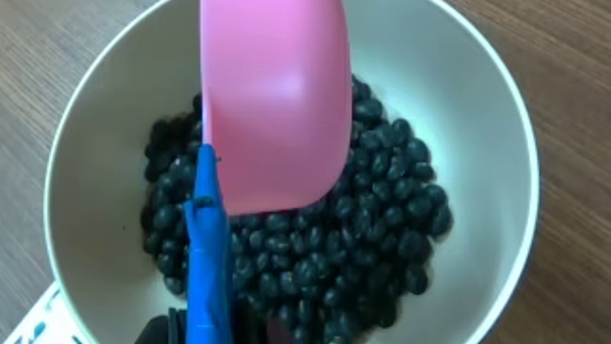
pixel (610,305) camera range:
27.7 cm
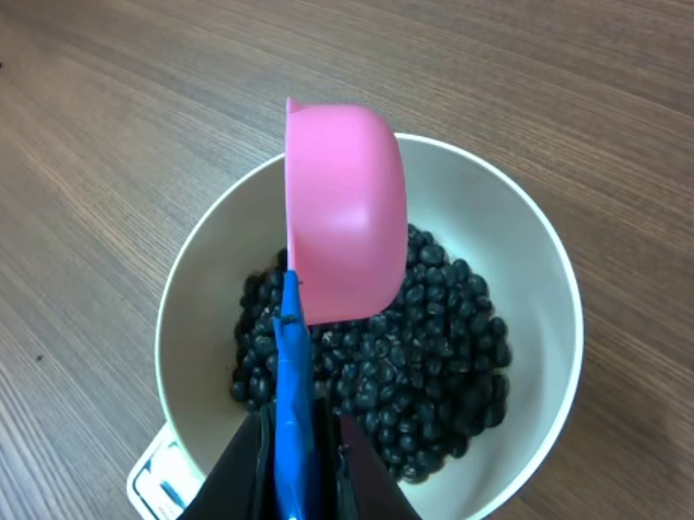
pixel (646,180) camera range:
29.2 cm
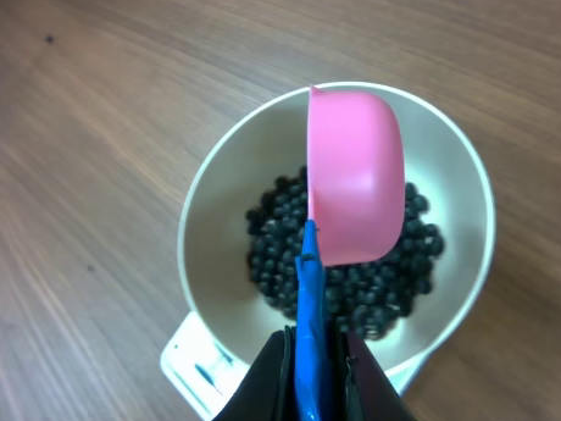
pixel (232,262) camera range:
25.9 cm
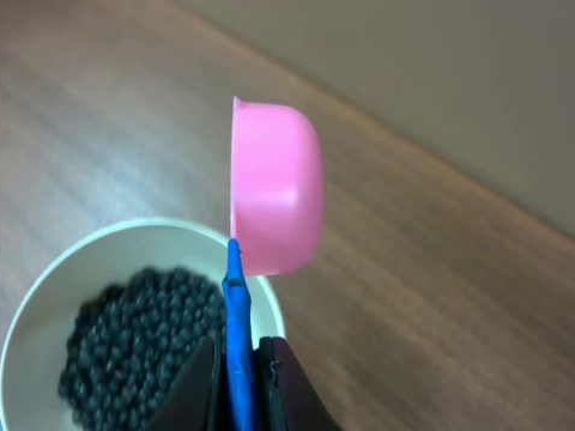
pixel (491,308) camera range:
35.0 cm
